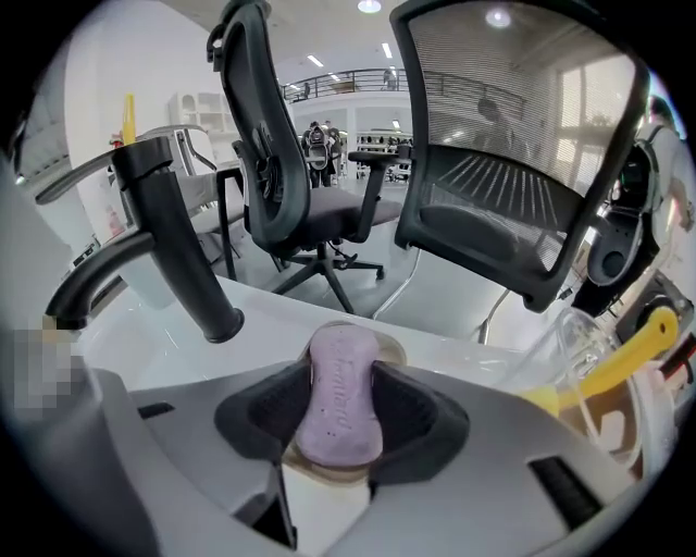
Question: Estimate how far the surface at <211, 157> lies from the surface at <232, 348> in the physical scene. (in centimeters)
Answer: 169.8 cm

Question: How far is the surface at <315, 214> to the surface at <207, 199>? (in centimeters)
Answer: 45.9 cm

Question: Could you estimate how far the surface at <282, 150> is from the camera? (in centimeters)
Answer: 32.2 cm

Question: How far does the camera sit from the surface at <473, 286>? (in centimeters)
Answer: 87.0 cm

